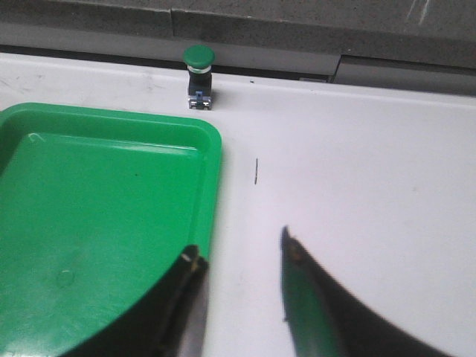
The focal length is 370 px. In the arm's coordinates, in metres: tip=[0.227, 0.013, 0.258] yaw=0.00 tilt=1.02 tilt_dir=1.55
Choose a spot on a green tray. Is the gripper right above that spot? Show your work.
Green tray: pixel (111, 193)
Going straight down, the gripper lands: below the picture
Error right in the picture ~ -0.136 m
Error up in the picture ~ 0.180 m
Picture right, in the arm's axes = (cos(yaw), sin(yaw)) = (cos(0.00), sin(0.00)) = (1.000, 0.000)
Picture up, in the arm's axes = (-sin(yaw), cos(yaw)) = (0.000, 1.000)
Move = error right * picture right + error up * picture up = -0.136 * (1.000, 0.000) + 0.180 * (0.000, 1.000) = (-0.136, 0.180) m
Target = tip + move = (0.227, 0.013) + (-0.136, 0.180) = (0.091, 0.193) m
Distance to move = sqrt((-0.136)**2 + 0.180**2) = 0.226 m
Lined up (within 0.02 m)? 0.226 >= 0.02, so no
